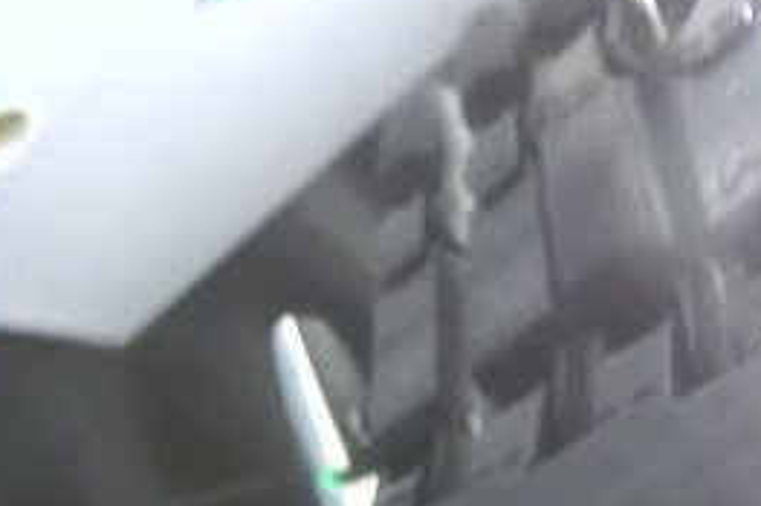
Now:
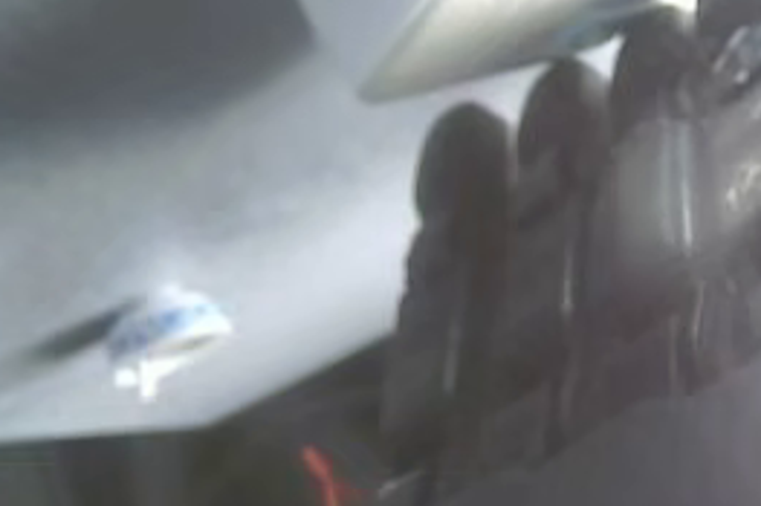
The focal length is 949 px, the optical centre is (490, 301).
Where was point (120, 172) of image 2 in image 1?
out of view
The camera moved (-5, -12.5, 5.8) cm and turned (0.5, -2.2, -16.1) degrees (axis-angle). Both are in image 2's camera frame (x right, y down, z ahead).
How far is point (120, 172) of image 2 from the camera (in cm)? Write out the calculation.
Same point in image 1: out of view, so can't triangulate
Depth ≈ 20.9 cm
